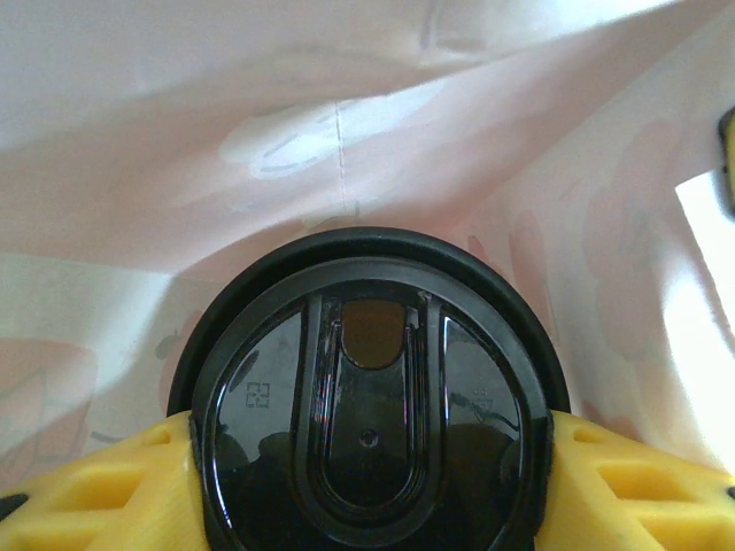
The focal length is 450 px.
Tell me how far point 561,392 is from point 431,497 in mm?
35

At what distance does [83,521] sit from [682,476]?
86mm

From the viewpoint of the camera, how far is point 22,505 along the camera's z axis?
0.203 ft

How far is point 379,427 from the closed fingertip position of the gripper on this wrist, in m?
0.010

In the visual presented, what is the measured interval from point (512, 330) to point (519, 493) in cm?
3.2

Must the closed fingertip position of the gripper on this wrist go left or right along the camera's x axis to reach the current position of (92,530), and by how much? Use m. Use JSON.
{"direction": "left", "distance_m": 0.036}

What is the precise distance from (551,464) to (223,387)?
0.210ft

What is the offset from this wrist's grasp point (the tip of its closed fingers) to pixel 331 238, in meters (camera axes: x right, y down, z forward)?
(-0.009, -0.042, 0.000)

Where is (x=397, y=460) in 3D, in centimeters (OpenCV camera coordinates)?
(0.6, 3.5, 8.4)

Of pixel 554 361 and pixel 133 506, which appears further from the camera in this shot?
pixel 554 361

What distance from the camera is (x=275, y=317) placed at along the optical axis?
0.292 feet

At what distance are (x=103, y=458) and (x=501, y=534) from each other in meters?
0.070

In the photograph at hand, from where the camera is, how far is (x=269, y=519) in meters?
0.082

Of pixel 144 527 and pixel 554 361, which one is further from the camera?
pixel 554 361

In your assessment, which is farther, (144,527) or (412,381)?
(412,381)

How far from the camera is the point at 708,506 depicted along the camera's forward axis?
59 mm

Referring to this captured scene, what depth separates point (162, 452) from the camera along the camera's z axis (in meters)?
0.076

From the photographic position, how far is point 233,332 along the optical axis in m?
0.088

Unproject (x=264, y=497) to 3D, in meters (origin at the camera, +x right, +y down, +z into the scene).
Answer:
(-0.019, 0.041, 0.082)

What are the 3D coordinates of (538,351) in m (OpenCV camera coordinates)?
(0.036, 0.016, 0.096)

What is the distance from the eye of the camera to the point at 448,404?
0.282 feet

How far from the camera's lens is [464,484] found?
83 mm

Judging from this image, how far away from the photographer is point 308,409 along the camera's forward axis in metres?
0.085

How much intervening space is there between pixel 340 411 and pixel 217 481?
0.083 ft
